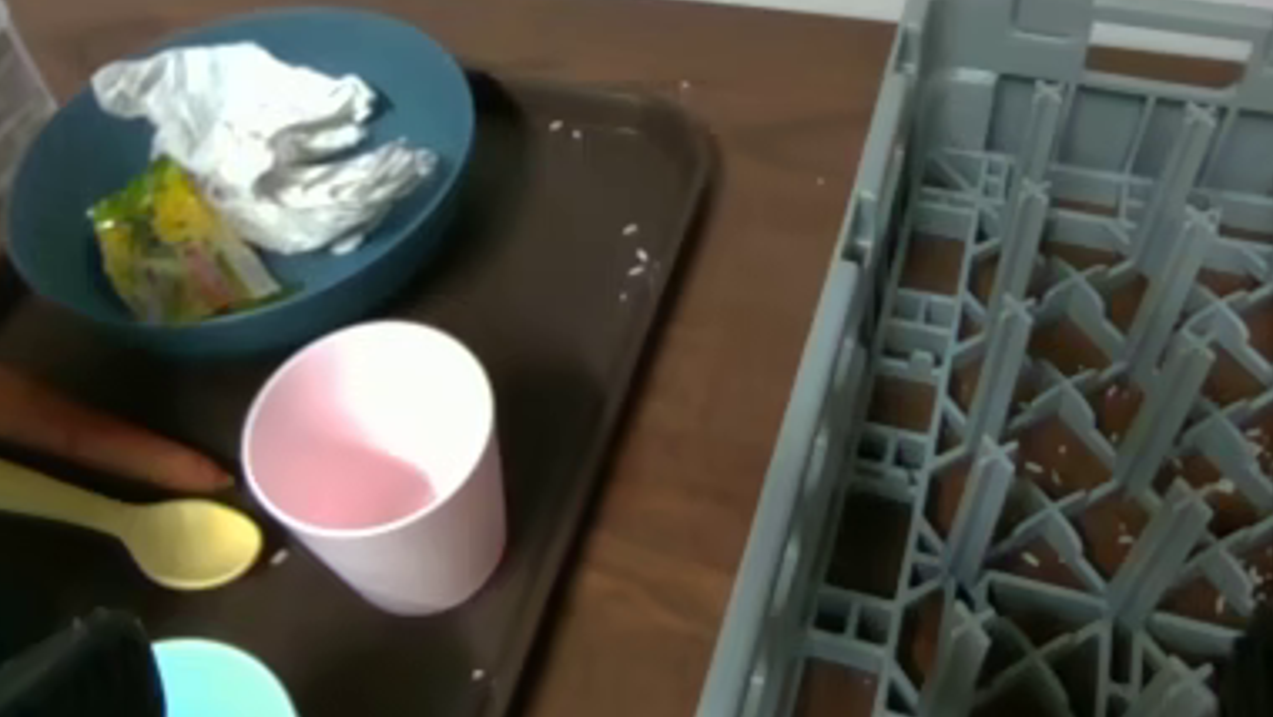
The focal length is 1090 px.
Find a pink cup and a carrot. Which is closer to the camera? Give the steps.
Pink cup: at (373, 474), depth: about 37.5 cm
Carrot: at (8, 407), depth: about 41.7 cm
Comparison: 37.5 < 41.7
Closer to the camera: pink cup
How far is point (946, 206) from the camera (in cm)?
46.6
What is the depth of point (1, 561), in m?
0.401
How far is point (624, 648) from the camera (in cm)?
37.0
